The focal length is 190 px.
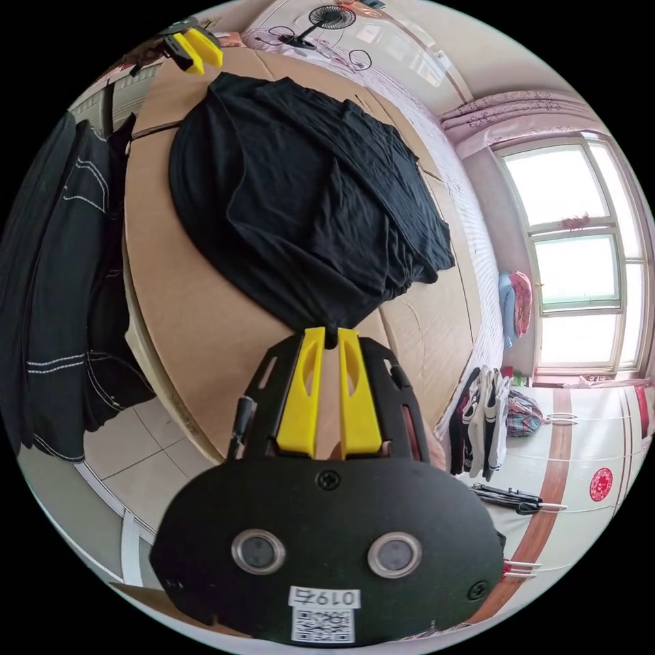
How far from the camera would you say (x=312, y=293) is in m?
0.246

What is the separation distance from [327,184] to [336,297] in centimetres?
19.8

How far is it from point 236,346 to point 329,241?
19.1cm

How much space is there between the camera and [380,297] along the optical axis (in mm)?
305

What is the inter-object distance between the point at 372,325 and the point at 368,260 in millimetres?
114

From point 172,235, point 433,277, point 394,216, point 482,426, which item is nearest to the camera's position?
point 172,235

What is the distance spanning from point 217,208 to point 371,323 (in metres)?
0.296

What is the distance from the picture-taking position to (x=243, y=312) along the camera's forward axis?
0.212 m

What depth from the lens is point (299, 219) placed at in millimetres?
238

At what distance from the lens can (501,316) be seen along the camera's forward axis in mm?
1727

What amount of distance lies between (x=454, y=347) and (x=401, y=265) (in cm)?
44.0

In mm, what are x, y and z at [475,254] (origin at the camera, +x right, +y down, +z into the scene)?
(1059, -571, 1089)

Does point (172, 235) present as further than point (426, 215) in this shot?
No

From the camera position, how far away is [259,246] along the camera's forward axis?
205mm

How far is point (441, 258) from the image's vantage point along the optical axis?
523 millimetres

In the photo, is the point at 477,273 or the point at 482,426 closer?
the point at 482,426

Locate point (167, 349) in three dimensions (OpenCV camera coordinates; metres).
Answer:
(-0.174, 0.018, 0.160)

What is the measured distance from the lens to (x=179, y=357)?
0.552 ft

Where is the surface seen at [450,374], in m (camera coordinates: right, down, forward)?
(0.414, 0.145, 0.576)

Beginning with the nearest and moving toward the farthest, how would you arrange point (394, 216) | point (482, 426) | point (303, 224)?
1. point (303, 224)
2. point (394, 216)
3. point (482, 426)

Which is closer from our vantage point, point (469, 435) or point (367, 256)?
point (367, 256)

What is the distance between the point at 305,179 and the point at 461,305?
749 mm

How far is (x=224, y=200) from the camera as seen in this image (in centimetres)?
18.1
